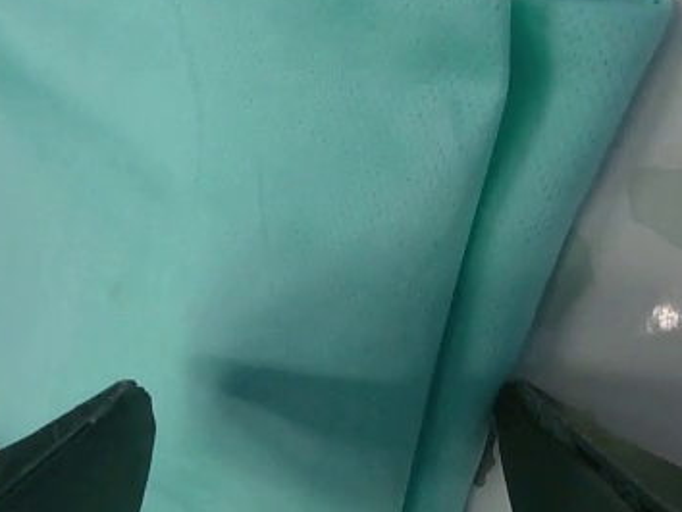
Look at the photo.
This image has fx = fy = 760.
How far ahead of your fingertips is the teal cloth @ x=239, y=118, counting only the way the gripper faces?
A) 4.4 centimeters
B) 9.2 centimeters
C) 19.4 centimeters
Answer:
A
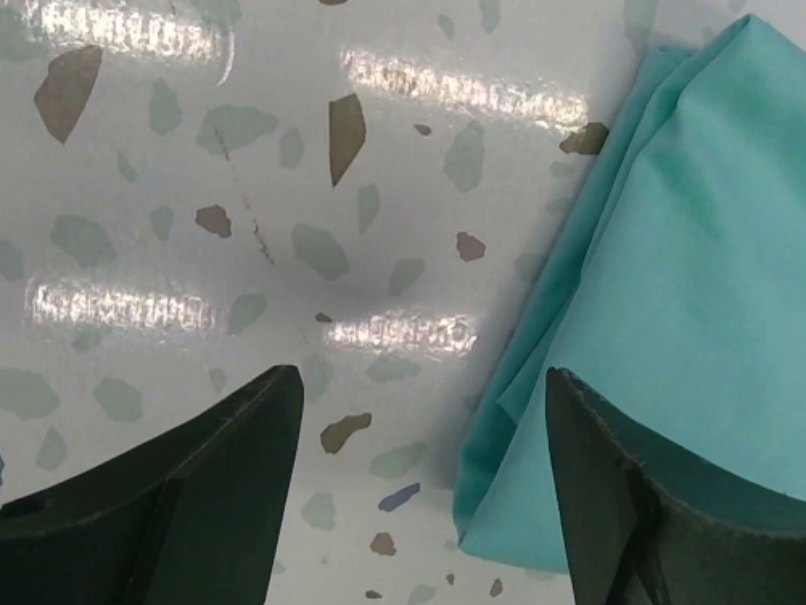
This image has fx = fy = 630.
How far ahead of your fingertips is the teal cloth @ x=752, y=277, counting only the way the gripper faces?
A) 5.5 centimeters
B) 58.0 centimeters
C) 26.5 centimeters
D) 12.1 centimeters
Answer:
A
